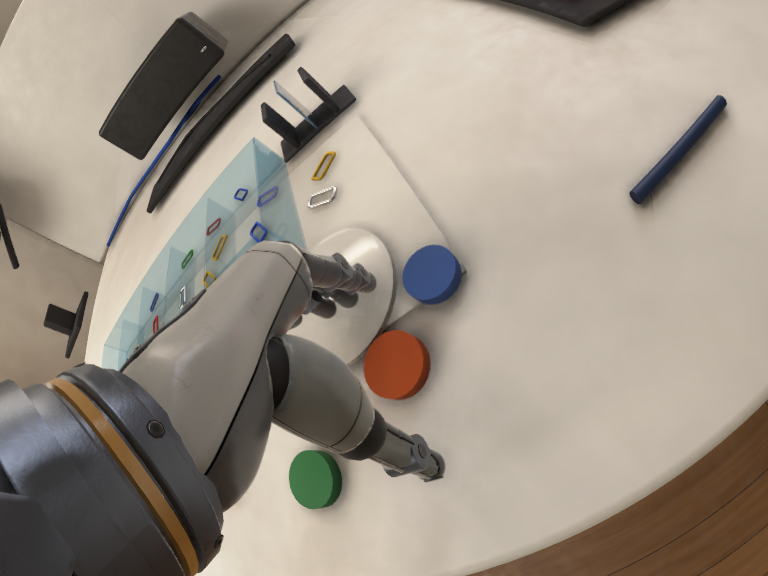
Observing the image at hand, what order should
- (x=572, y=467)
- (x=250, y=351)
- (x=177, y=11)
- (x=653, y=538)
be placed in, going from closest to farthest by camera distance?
1. (x=250, y=351)
2. (x=572, y=467)
3. (x=653, y=538)
4. (x=177, y=11)

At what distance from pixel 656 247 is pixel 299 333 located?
0.839 feet

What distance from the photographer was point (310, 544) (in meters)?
0.206

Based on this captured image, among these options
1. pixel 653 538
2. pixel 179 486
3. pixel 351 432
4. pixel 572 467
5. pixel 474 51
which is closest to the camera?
pixel 179 486

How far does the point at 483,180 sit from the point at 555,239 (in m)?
0.073

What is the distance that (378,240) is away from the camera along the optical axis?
0.855ft

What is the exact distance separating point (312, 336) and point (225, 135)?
61.0 centimetres

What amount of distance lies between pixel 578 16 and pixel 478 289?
27.7 cm

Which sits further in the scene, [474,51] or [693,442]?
[474,51]

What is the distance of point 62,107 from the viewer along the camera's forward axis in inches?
29.41

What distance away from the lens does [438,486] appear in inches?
6.98

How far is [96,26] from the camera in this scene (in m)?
0.618

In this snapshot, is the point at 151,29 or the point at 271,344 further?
the point at 151,29

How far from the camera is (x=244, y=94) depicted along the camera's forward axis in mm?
660

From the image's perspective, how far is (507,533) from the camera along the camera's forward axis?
145 millimetres

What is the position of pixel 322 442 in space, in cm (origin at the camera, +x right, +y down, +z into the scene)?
(-2.0, 5.1, 10.5)

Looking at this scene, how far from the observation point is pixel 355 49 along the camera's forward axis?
45.3cm

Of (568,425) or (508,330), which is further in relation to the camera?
(508,330)

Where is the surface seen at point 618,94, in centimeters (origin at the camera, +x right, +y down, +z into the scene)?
(17.5, -14.5, 19.1)

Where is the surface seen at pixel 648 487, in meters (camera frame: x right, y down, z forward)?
(0.129, 0.097, 0.116)

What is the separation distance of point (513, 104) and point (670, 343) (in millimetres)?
213

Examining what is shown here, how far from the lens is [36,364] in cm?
133.2

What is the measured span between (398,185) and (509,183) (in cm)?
9.4
